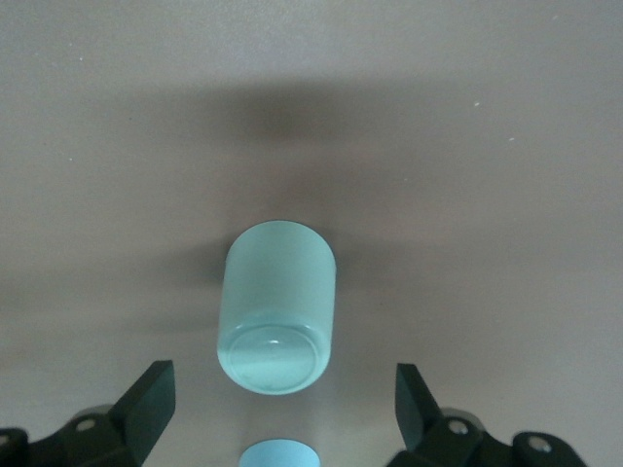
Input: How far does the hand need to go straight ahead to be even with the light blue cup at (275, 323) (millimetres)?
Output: 17 mm from the fingertips.
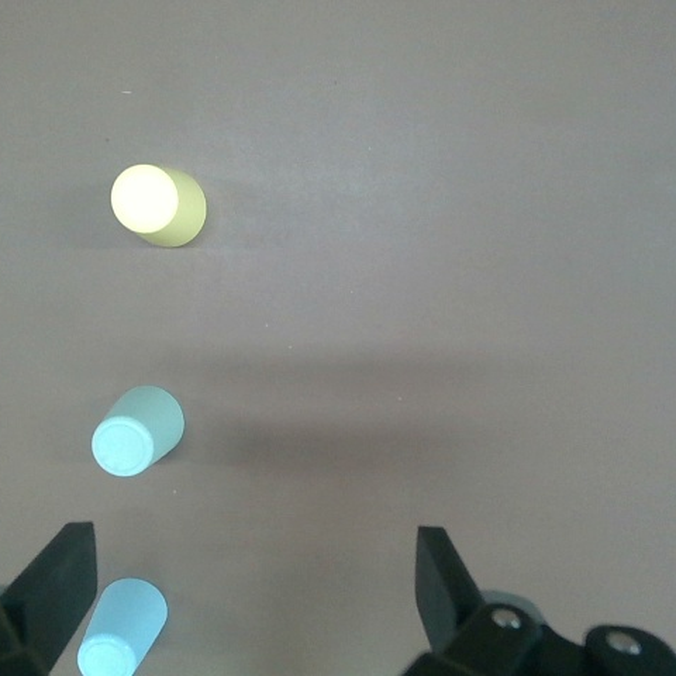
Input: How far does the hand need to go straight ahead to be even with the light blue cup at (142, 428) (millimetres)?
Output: 315 mm from the fingertips.
